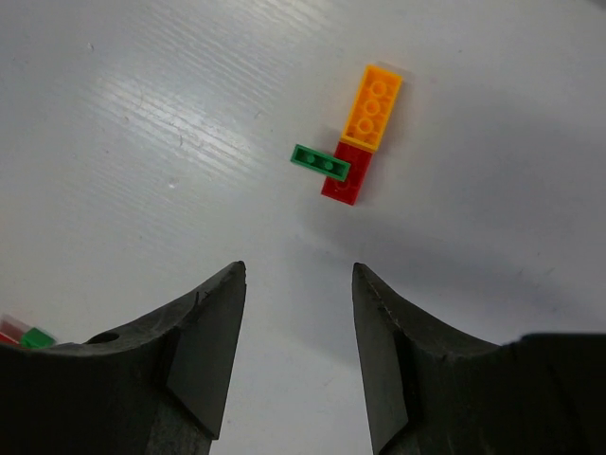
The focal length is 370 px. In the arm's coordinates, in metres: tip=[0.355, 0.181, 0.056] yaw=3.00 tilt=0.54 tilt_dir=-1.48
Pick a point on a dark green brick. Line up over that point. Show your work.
Dark green brick: pixel (318, 161)
Spot straight below the gripper: (313, 230)
Gap right in the picture ≈ 0.005 m
Gap up in the picture ≈ 0.040 m
Picture right, in the arm's axes = (cos(yaw), sin(yaw)) = (cos(3.00), sin(3.00)) = (-0.990, 0.141)
Picture up, in the arm's axes = (-sin(yaw), cos(yaw)) = (-0.141, -0.990)
Move = gap right × picture right + gap up × picture up = 0.005 × (-0.990, 0.141) + 0.040 × (-0.141, -0.990) = (-0.011, -0.039) m
Goal = tip + move = (0.355, 0.181) + (-0.011, -0.039) = (0.344, 0.142) m
Length of the move = √((-0.011)² + (-0.039)²) = 0.041 m
Already lined up (within 0.02 m)? 0.041 ≥ 0.02, so no
